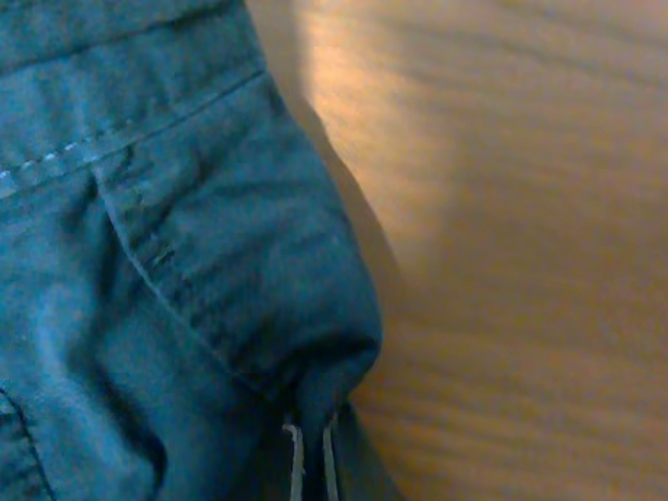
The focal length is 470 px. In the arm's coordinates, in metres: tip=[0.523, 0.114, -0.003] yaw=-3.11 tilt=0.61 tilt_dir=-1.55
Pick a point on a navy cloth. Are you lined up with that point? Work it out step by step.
Navy cloth: pixel (112, 300)
Spot straight below the gripper: (309, 427)
Error right in the picture ≈ -0.046 m
Error up in the picture ≈ 0.027 m
Picture right, in the arm's axes = (cos(yaw), sin(yaw)) = (cos(-3.11), sin(-3.11)) = (-1.000, -0.032)
Picture up, in the arm's axes = (-sin(yaw), cos(yaw)) = (0.032, -1.000)
Move = error right × picture right + error up × picture up = -0.046 × (-1.000, -0.032) + 0.027 × (0.032, -1.000) = (0.047, -0.026) m
Goal = tip + move = (0.523, 0.114) + (0.047, -0.026) = (0.570, 0.088) m
Distance to move = √(0.047² + (-0.026)²) = 0.054 m
Lined up (within 0.02 m)? 0.054 ≥ 0.02, so no
